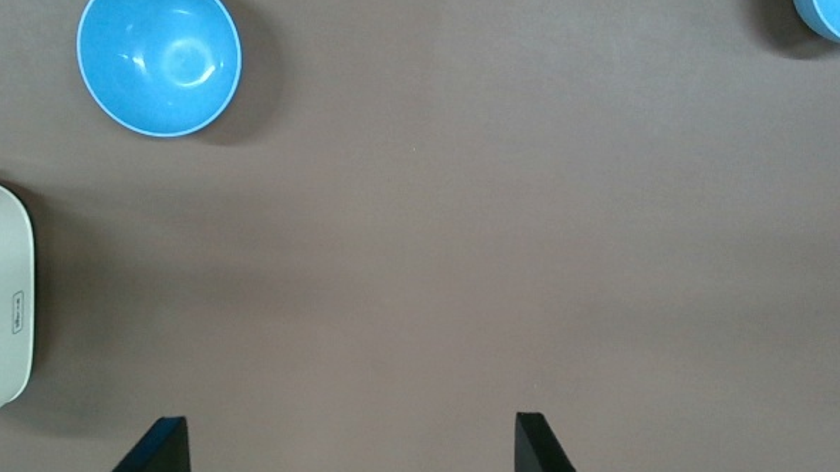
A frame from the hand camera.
Given the gripper's current pointing direction, how far ahead of the fingertips is the blue bowl at <159, 53>? (Unit: cm)

approx. 34.5 cm

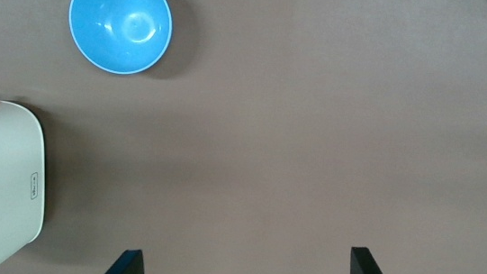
Given the gripper's current pointing direction, how far ahead of the fingertips is the blue bowl at <119, 14>? (Unit: cm)

approx. 34.7 cm

